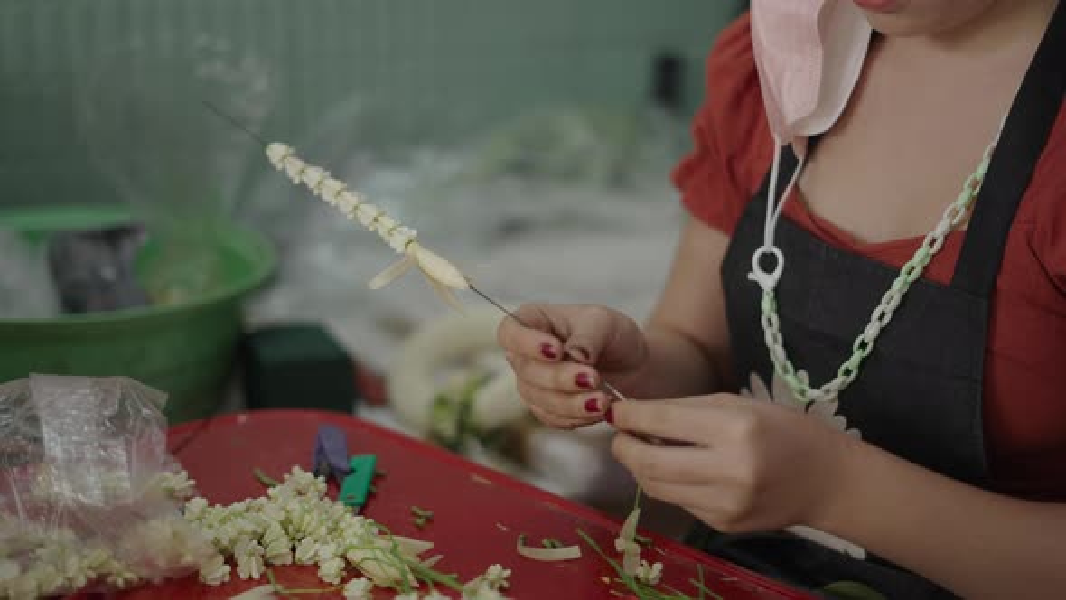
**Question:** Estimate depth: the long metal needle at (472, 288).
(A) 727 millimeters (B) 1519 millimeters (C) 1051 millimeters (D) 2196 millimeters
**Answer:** C

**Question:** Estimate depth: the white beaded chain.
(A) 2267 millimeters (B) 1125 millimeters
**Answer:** B

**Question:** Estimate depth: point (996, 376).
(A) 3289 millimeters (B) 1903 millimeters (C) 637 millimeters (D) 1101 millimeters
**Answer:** D

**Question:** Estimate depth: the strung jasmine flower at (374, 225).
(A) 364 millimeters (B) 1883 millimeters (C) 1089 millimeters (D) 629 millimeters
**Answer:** C

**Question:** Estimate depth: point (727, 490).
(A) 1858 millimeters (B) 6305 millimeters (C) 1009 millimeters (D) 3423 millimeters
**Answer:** C

